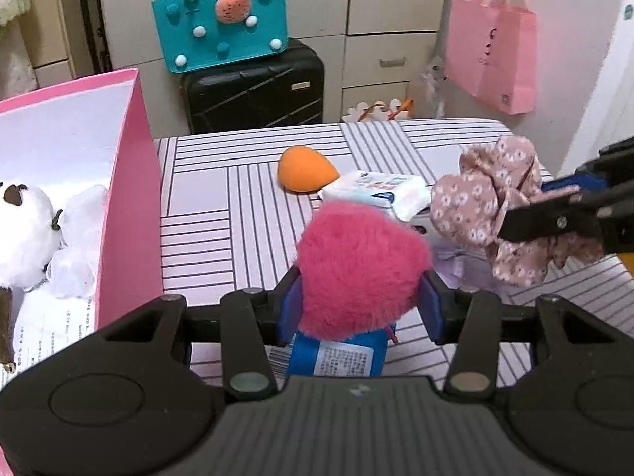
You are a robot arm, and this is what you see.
Move the big pink box at column 133, row 197, not the camera: which way, horizontally, gets it centred in the image?
Right.
To place the fluffy pink heart at the big pink box at column 133, row 197, which direction across the image would it travel, left or right?
Left.
From the camera's view, does the big pink box at column 133, row 197 sit to the right or to the left of the orange egg-shaped sponge?
Left.
In image coordinates, is the pink paper bag at column 493, row 56 located right or left of the fluffy pink heart?
Right.
